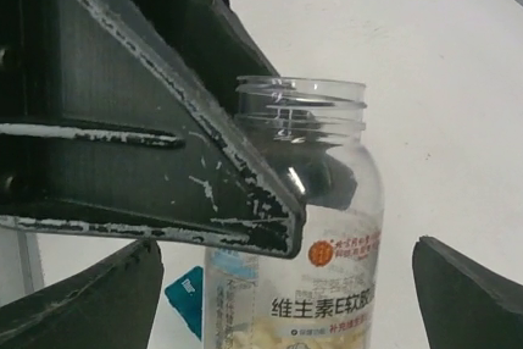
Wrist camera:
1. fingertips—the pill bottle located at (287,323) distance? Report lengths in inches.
1.3 inches
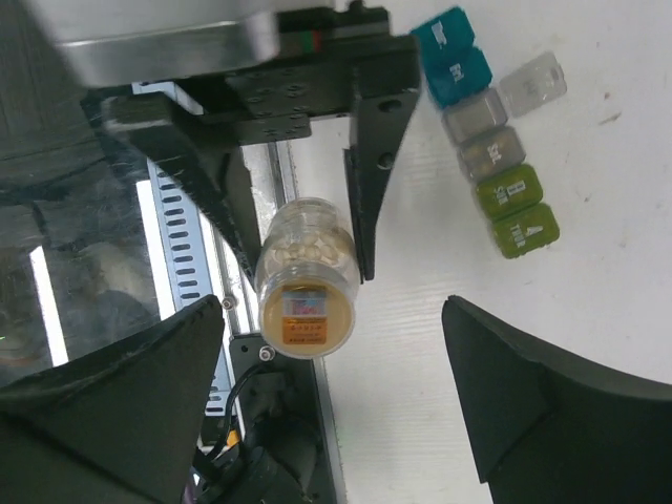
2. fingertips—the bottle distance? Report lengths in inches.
0.7 inches
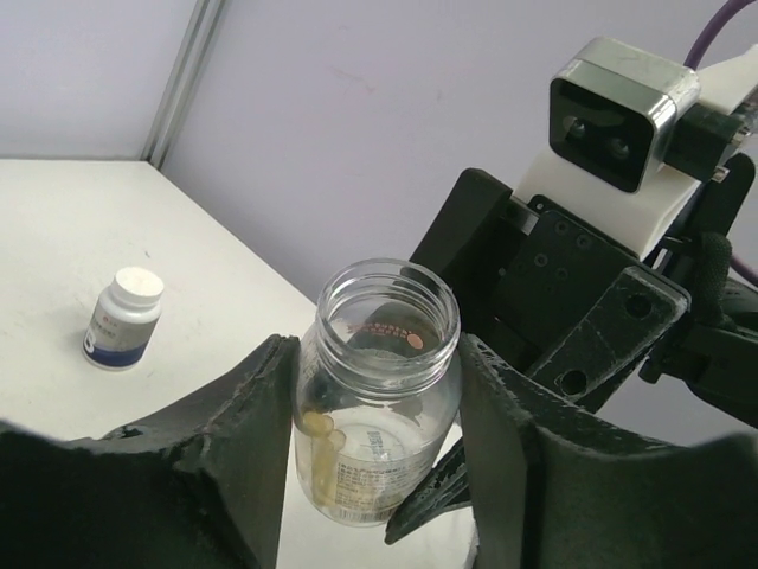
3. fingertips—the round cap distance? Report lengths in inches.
12.3 inches
